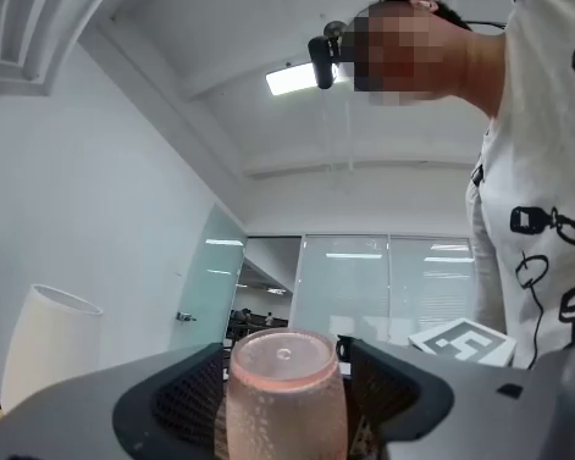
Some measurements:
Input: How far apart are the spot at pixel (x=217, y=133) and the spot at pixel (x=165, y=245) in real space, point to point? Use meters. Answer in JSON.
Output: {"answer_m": 1.77}
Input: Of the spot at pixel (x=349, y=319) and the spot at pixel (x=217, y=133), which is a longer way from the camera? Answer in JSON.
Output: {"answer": "spot at pixel (x=217, y=133)"}
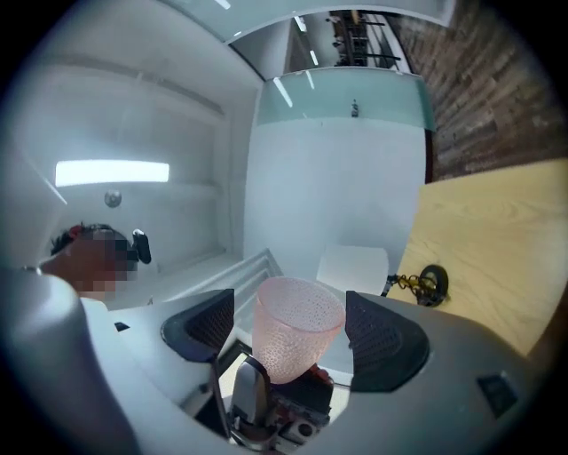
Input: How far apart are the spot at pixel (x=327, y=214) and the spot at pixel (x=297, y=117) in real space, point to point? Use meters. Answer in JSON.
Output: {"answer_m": 1.36}
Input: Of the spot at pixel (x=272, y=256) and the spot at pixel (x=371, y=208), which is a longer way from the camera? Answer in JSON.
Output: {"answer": "spot at pixel (x=272, y=256)"}
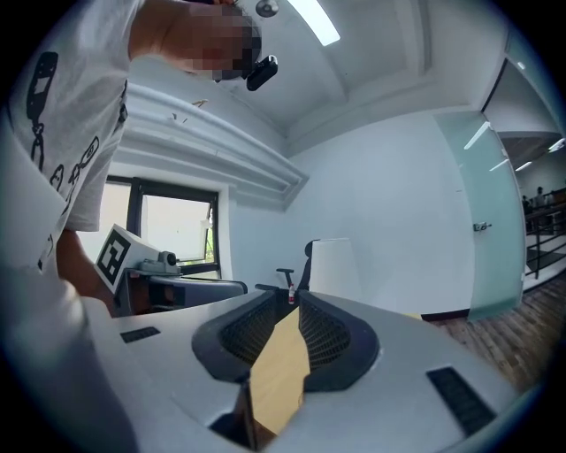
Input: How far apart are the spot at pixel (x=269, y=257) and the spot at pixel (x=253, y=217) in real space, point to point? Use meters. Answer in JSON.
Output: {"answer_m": 0.58}
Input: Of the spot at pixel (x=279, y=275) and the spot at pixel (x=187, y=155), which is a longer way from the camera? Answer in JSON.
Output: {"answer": "spot at pixel (x=279, y=275)"}
